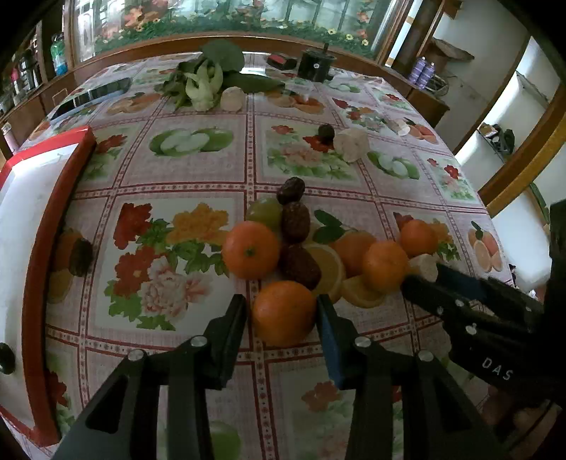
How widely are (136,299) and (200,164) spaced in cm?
12.1

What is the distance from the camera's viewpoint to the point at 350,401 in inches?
4.22

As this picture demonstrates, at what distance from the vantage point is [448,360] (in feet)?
0.42

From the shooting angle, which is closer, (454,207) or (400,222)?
(400,222)

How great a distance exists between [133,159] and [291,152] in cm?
15.6

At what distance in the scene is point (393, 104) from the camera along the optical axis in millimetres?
343

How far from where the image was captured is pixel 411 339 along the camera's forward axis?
0.13m

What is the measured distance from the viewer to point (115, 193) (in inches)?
5.56

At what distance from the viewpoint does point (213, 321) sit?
0.295 ft

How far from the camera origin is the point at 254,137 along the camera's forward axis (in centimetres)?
20.0

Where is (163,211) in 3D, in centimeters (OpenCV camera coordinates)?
(-8.5, -2.4, 14.3)

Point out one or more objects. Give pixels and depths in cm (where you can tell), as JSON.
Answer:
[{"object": "red-rimmed white tray", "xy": [35, 248]}, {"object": "white chunk", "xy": [232, 98], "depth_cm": 20.4}, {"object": "dark fruit", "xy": [5, 358]}, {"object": "green fruit", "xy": [264, 211], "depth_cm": 13.9}]

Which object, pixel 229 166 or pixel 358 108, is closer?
pixel 229 166

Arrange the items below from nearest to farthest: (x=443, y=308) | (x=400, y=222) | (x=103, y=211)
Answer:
(x=443, y=308) < (x=103, y=211) < (x=400, y=222)

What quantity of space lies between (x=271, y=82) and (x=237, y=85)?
56 mm

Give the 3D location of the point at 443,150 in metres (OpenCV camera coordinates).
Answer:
(0.298, -0.170, 0.286)

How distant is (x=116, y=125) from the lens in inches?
7.17

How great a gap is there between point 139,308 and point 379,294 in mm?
166
